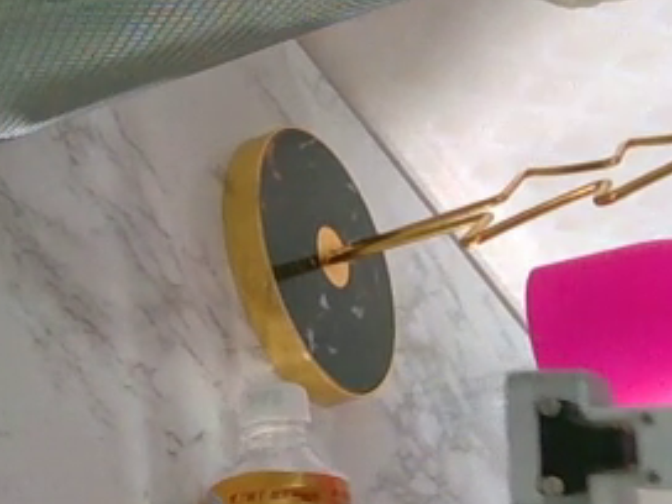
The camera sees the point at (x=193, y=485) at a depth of 16.1 inches.
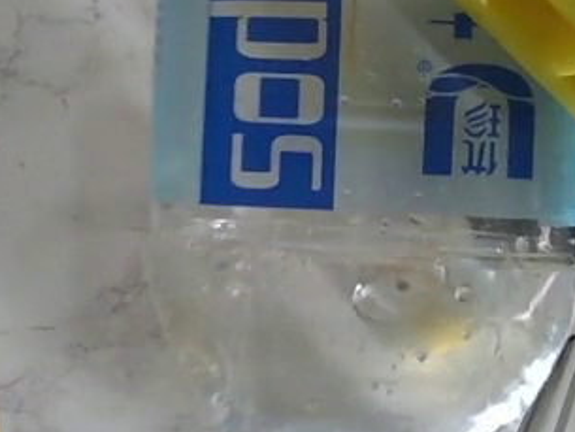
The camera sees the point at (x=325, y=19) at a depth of 3.5 inches.
